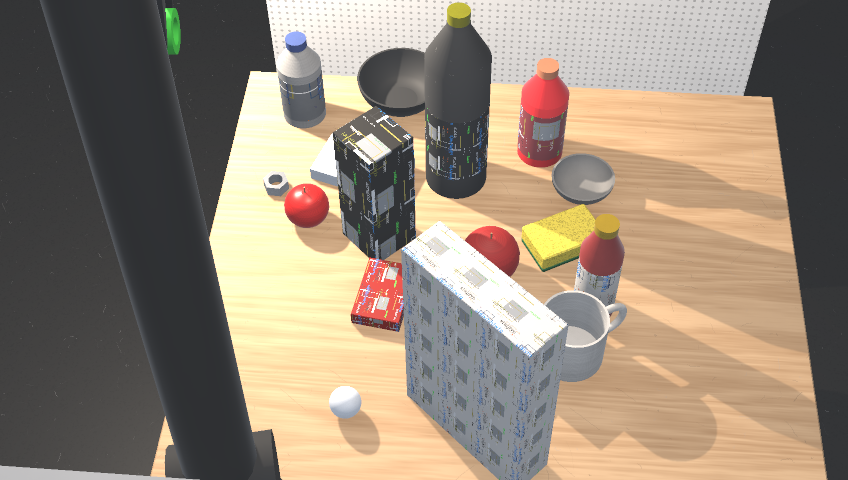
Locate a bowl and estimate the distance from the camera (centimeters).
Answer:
(394, 81), 182.0 centimeters

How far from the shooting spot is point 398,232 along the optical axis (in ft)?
5.228

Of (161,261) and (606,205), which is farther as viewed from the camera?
(606,205)

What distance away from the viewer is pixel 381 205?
1.522m

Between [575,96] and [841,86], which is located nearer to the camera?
[575,96]

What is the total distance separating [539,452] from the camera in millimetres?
1367

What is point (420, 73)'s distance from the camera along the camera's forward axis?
5.949 ft

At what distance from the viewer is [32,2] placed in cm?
316.6

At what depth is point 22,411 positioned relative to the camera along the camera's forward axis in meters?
2.382

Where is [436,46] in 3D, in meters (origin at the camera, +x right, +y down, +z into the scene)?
(0.016, -0.247, 1.498)

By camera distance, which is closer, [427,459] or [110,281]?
[427,459]

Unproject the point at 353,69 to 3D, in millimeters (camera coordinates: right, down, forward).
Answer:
(-126, -304, 2096)

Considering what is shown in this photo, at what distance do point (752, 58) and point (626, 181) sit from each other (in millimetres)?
462

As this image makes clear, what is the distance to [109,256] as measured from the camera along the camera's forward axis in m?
2.627

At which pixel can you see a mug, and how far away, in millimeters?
(584, 331), 1532 millimeters

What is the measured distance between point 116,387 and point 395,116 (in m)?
1.008

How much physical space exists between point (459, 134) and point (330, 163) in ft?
0.722

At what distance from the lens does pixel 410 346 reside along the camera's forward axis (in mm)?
1378

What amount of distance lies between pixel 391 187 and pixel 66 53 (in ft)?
2.303
